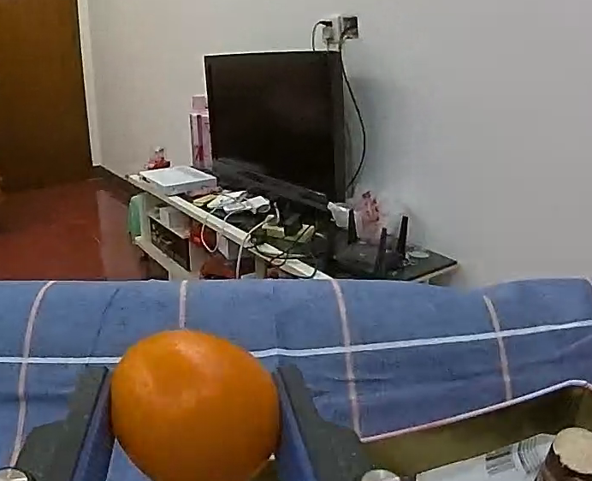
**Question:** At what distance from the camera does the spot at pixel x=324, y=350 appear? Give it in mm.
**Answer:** It's roughly 277mm from the lens.

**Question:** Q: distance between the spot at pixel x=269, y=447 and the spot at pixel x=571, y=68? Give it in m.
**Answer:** The distance is about 1.185m.

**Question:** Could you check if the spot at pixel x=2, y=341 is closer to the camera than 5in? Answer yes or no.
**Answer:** No

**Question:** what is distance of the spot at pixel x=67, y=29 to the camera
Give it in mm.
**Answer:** The spot at pixel x=67, y=29 sits about 3742mm away.

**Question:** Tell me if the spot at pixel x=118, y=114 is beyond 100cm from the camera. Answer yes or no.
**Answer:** Yes

